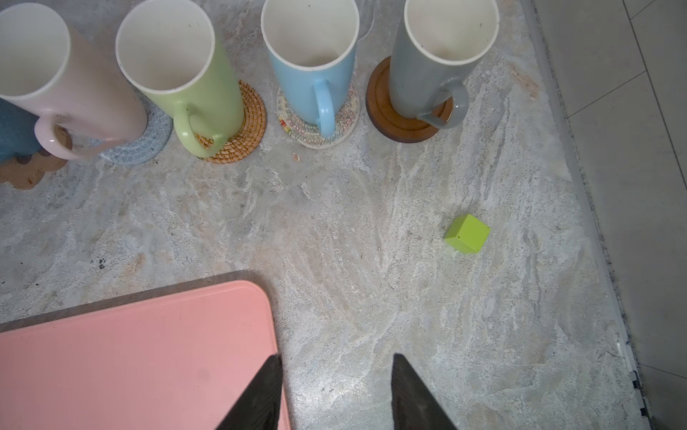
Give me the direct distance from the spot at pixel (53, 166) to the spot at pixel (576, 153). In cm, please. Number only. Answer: 71.7
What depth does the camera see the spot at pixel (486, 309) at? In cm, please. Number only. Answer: 28.7
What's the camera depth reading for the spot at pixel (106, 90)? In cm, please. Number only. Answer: 23.4
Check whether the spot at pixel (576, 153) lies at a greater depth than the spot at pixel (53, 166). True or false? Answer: True.
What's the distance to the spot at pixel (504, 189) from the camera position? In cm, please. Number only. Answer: 30.3
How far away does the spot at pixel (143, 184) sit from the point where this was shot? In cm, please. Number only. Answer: 30.2
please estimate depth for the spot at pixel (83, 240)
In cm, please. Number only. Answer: 29.6
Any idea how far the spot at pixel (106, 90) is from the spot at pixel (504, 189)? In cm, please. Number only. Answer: 44.9
